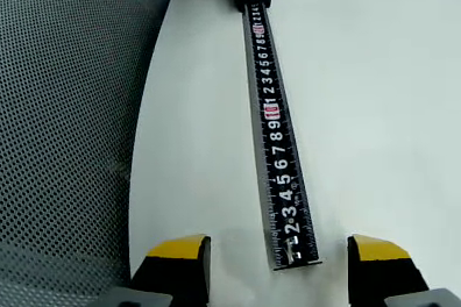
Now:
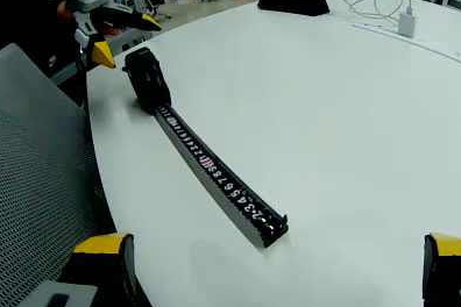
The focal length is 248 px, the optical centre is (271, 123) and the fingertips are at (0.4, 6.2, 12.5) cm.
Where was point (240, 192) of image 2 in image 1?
[290, 182]
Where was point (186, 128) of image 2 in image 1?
[271, 47]
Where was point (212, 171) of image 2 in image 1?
[272, 129]
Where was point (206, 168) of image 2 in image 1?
[267, 120]
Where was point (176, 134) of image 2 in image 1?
[254, 50]
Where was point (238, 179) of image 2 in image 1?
[296, 161]
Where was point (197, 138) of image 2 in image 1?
[276, 69]
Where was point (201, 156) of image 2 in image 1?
[270, 98]
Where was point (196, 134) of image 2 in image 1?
[277, 61]
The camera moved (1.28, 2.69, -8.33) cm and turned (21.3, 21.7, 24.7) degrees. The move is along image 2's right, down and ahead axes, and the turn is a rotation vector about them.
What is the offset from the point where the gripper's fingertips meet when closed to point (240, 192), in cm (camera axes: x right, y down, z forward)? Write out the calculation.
Match in image 1: (290, 182)
Lens distortion: small
Without the rotation = (290, 182) rotated by (-21.3, -21.7, -24.7) degrees = (242, 301)
Disparity in y = 301 - 192 = 109 px
Pixels from centre = 301 - 123 = 178 px
Depth = (focal length * move down - pixels from centre * move ahead) / disparity = (248 * 2.69 - 178 * (-8.33)) / 109 = (667.12 - (-1482.74)) / 109 = 2149.86 / 109 = 19.7 cm
Right of the camera ~ -2.6 cm
Down from the camera ~ 5.7 cm
Offset = (right, down, depth) - fingertips = (-2.6, 5.7, 19.7) - (0.4, 6.2, 12.5) = (-3.0, -0.5, 7.2) cm
Between the fingers? no
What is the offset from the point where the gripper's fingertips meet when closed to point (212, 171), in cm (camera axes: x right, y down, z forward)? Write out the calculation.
Match in image 1: (272, 129)
Lens distortion: small
Without the rotation = (272, 129) rotated by (-21.3, -21.7, -24.7) degrees = (197, 250)
Disparity in y = 250 - 171 = 79 px
Pixels from centre = 250 - 123 = 127 px
Depth = (focal length * move down - pixels from centre * move ahead) / disparity = (248 * 2.69 - 127 * (-8.33)) / 79 = (667.12 - (-1057.91)) / 79 = 1725.03 / 79 = 21.8 cm
Right of the camera ~ -5.4 cm
Down from the camera ~ 4.4 cm
Offset = (right, down, depth) - fingertips = (-5.4, 4.4, 21.8) - (0.4, 6.2, 12.5) = (-5.8, -1.8, 9.3) cm
Between the fingers? no
